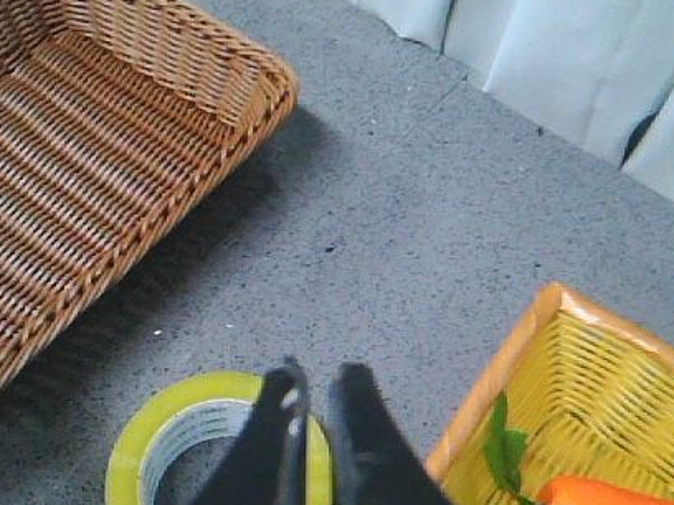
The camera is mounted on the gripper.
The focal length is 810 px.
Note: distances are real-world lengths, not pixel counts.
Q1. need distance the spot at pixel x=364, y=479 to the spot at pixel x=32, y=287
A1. 17.1 inches.

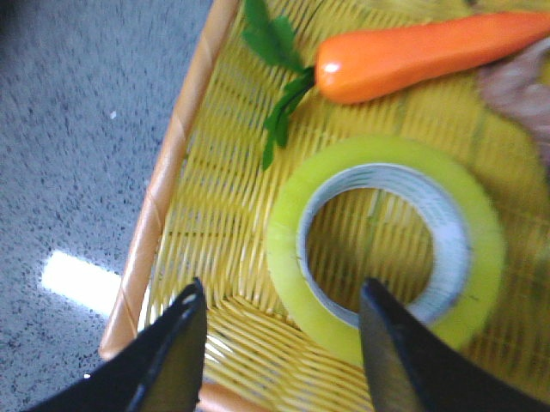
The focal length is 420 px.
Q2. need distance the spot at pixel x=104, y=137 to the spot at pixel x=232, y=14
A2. 5.0 inches.

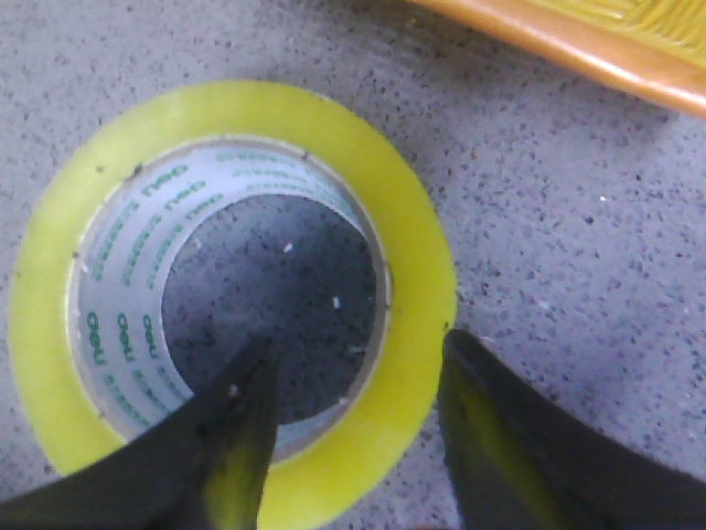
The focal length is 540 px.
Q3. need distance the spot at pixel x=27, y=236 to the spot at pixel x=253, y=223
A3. 2.6 inches.

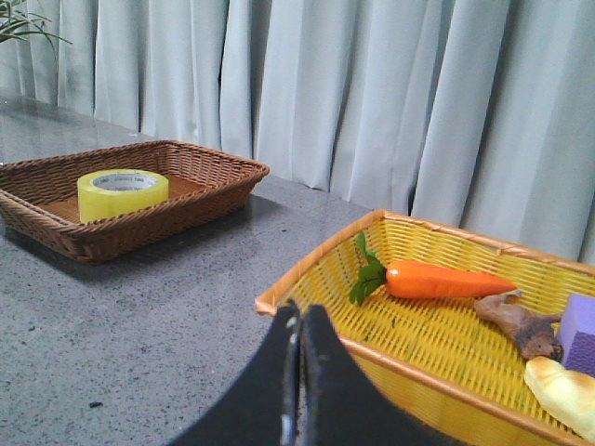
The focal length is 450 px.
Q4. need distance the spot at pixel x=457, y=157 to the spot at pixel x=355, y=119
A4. 7.6 inches.

